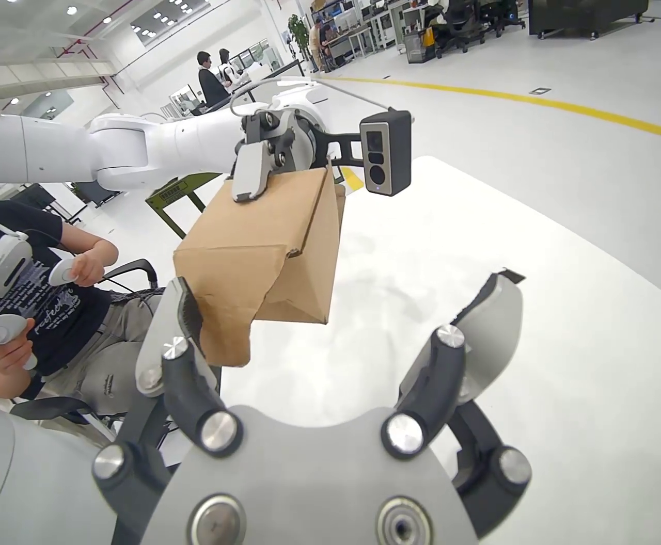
Depth estimate for pixel (106, 426), please.
Answer:
67.2 centimetres
What distance separates pixel (536, 108) from the camera?
Answer:
146.0 centimetres
What is the Euclidean distance between pixel (106, 426) and pixel (127, 98)?
Answer:
607.9 centimetres
Looking at this photo, what's the depth of pixel (156, 204)?
Answer:
84.7 centimetres
What's the distance to pixel (441, 439) from the camera position?
Answer:
24.6 centimetres
What distance separates pixel (358, 13) from the camera?
Answer:
347.2 centimetres
Could you estimate how much farther pixel (127, 98) is from the camera than pixel (200, 320)?
Answer:
432.5 centimetres
Please determine how far apart pixel (358, 13) and pixel (536, 108) are.
Answer:
350.1 centimetres
